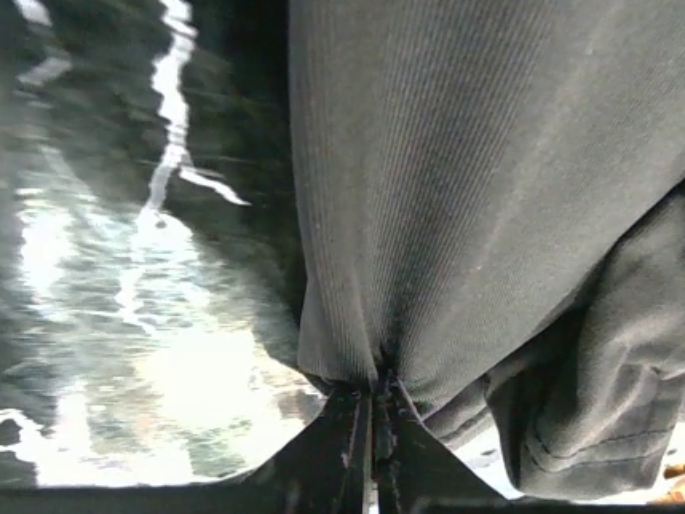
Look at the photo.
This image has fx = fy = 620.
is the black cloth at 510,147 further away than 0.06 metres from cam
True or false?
True.

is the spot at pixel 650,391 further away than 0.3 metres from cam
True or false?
False.

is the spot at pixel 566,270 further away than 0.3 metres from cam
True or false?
False.

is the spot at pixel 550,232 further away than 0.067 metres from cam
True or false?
True.

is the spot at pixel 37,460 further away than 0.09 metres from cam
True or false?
True.

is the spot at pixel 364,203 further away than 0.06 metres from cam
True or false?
True.

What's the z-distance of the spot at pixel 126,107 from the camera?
0.063 metres.

